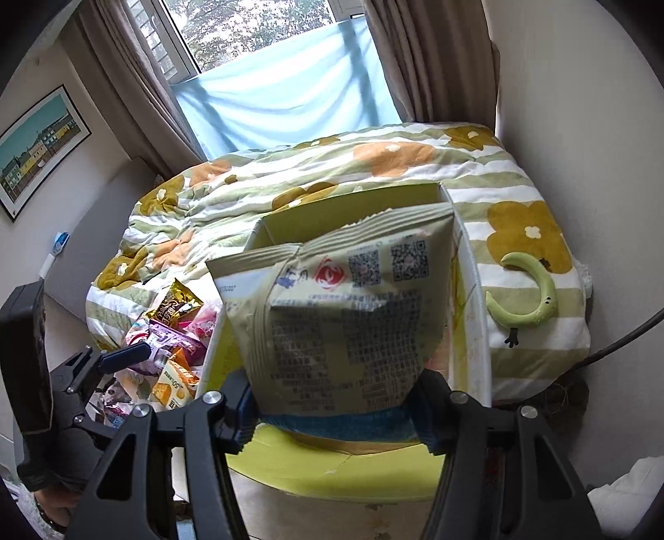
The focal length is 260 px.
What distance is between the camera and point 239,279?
83 millimetres

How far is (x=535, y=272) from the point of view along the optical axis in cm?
45.5

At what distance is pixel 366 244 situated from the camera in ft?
0.221

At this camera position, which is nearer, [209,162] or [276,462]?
[276,462]

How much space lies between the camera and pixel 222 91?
1094 mm

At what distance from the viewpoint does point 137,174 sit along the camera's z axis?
1197 millimetres

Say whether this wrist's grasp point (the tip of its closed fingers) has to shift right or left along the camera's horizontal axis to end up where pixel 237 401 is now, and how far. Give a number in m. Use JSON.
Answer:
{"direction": "left", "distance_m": 0.033}

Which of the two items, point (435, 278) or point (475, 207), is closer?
point (435, 278)

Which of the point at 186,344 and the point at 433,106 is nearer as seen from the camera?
the point at 186,344

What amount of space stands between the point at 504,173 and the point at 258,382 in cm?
91.3

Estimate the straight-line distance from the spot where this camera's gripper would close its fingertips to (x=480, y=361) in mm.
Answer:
110

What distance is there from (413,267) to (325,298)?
2.4cm

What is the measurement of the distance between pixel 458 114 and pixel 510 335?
119.0 centimetres

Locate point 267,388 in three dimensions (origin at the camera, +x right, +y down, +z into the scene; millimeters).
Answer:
(-21, 33, 74)

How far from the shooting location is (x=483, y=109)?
0.890 meters

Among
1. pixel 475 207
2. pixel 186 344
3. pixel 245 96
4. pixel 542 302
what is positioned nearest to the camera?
pixel 186 344

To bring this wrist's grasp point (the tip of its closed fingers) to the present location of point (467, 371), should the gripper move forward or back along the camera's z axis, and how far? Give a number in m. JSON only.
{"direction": "forward", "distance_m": 0.055}

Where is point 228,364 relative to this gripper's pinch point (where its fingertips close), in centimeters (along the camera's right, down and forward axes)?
(-11.7, 5.3, 12.7)

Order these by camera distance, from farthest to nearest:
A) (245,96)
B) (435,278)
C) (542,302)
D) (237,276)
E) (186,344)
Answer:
(245,96)
(542,302)
(186,344)
(237,276)
(435,278)

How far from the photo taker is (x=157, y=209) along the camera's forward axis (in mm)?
1081

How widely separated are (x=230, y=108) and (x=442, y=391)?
1719mm

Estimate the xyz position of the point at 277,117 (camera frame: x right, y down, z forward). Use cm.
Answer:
(-34.1, -99.7, 126.6)

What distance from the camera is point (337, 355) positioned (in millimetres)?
71

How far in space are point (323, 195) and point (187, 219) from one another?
754 mm

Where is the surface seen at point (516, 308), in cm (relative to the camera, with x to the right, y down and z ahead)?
(39.7, 5.4, 45.0)

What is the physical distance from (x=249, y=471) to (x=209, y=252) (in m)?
0.854

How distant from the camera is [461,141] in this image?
82.1 centimetres
